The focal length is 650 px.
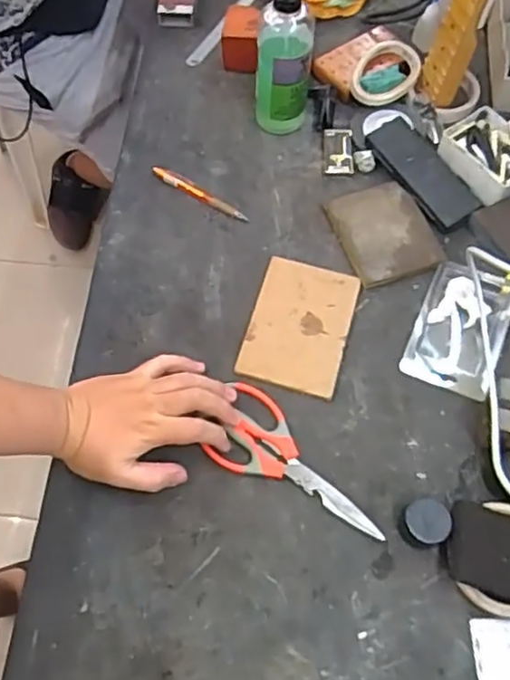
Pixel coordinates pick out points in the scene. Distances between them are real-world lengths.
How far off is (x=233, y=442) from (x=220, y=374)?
7.4cm

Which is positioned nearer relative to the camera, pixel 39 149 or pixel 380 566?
pixel 380 566

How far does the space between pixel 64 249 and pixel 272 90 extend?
103.5 cm

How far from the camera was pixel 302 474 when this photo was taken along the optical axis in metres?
0.646

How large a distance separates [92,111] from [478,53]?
2.311 ft

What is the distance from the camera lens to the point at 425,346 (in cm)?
70.3

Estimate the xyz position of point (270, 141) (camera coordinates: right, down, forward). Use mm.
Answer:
(20, -258, 823)

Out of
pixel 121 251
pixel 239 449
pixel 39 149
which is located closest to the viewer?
pixel 239 449

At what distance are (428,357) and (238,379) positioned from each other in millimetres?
201

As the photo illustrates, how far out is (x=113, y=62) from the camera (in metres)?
1.261

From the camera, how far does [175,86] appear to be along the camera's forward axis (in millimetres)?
860

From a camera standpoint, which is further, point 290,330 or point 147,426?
point 290,330

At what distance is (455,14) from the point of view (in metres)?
0.750

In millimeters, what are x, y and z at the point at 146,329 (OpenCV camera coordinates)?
(-121, -13, 714)

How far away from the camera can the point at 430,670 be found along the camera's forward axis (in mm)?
590

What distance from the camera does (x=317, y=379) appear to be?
0.685 metres

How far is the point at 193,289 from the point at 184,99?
0.301 metres

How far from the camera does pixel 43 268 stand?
165.0 centimetres

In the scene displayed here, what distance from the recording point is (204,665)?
586 mm

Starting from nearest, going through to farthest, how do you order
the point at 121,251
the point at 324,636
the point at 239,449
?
1. the point at 324,636
2. the point at 239,449
3. the point at 121,251

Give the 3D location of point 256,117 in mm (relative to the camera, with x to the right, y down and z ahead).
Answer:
(3, -292, 824)

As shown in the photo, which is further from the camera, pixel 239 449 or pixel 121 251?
pixel 121 251

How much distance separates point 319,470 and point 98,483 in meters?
0.214
